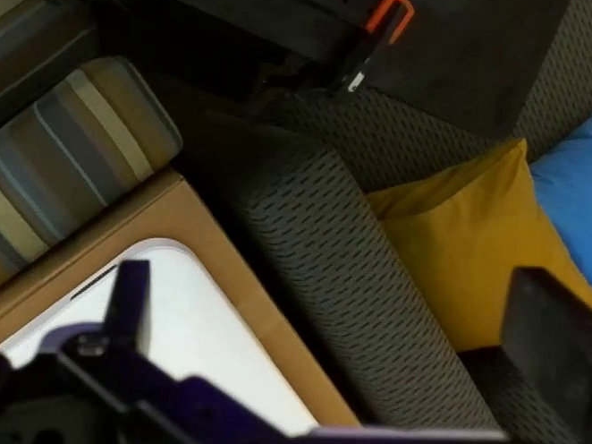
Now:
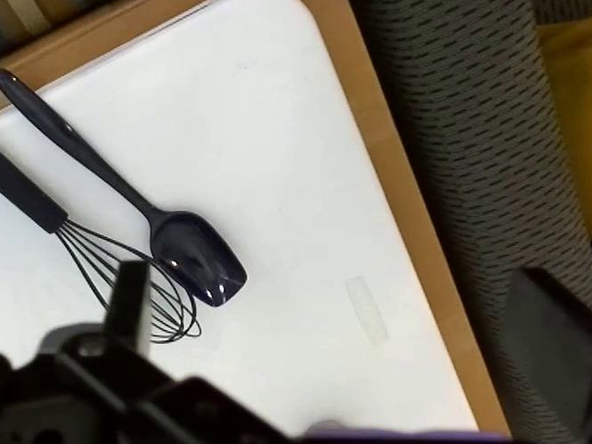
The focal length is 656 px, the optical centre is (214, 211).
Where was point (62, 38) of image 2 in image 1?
[6, 304]
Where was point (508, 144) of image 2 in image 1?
[374, 306]
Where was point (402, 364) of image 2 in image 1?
out of view
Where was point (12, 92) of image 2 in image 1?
out of view
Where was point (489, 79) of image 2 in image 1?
[347, 262]
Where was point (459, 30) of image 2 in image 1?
[314, 232]
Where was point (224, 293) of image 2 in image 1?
out of view
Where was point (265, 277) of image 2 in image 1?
out of view
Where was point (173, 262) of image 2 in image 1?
out of view
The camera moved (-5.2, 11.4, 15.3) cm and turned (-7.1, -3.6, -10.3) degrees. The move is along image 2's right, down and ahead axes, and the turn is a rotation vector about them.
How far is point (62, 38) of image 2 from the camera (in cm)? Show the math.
In image 1: (6, 304)
Lens distortion: small
With the camera's turn undone = (6, 304) rotated by (7.1, 3.6, 10.3) degrees = (46, 188)
Parallax in y = 188 - 38 = 150 px
Pixels from centre = 188 - 211 = -23 px
Depth = (focal length × move down - pixels from centre × move ahead) / parallax = (656 × 11.4 - (-23) × 15.3) / 150 = (7478.4 - (-351.9)) / 150 = 7830.3 / 150 = 52.2 cm
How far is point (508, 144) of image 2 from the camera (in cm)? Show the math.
In image 1: (374, 306)
Lens distortion: small
With the camera's turn undone = (374, 306) rotated by (7.1, 3.6, 10.3) degrees = (403, 256)
Parallax in y = 256 - 144 = 112 px
Pixels from centre = 256 - 211 = 45 px
Depth = (focal length × move down - pixels from centre × move ahead) / parallax = (656 × 11.4 - 45 × 15.3) / 112 = (7478.4 - 688.5) / 112 = 6789.9 / 112 = 60.6 cm
